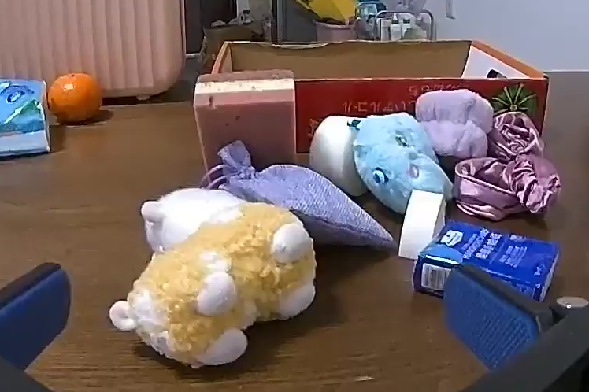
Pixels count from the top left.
Listing the blue plush @ (395, 160) and the blue tissue pack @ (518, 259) by position from left to right, someone accidentally reversed the order. Which ended up last, the blue plush @ (395, 160) or the blue tissue pack?
[1] the blue plush
[2] the blue tissue pack
-> [1] the blue plush
A scan reads the image's pixels row by row starting from the bottom. Which does it reach first, the lavender sachet pouch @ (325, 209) or the yellow-and-white plush @ (242, 270)?
[1] the lavender sachet pouch
[2] the yellow-and-white plush
-> [2] the yellow-and-white plush
If sunlight bounced off a mirror at the blue plush @ (395, 160) and landed on the blue tissue pack, which way in the frame would the reflected light travel, right or left?
[1] left
[2] right
-> [2] right
Which of the blue tissue pack or the pink sponge block @ (251, 106) would a wiper moving upward from the image's bottom border reach sooner?
[1] the pink sponge block
[2] the blue tissue pack
-> [2] the blue tissue pack
If the blue plush @ (395, 160) were picked up and set down right beside the yellow-and-white plush @ (242, 270), would it have moved mostly away from the camera or toward the camera?
[1] toward the camera
[2] away from the camera
-> [1] toward the camera
